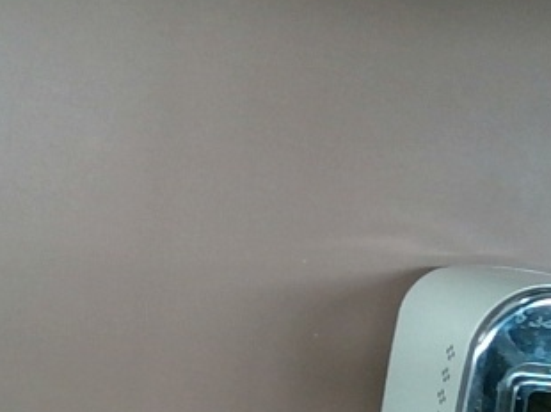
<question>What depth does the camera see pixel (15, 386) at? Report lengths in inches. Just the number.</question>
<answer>20.4</answer>
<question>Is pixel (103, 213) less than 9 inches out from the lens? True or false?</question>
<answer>false</answer>
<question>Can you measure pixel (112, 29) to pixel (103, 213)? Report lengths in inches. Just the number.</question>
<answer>5.5</answer>
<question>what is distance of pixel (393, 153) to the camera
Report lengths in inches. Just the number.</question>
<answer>21.5</answer>
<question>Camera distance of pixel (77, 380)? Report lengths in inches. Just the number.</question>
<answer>20.6</answer>
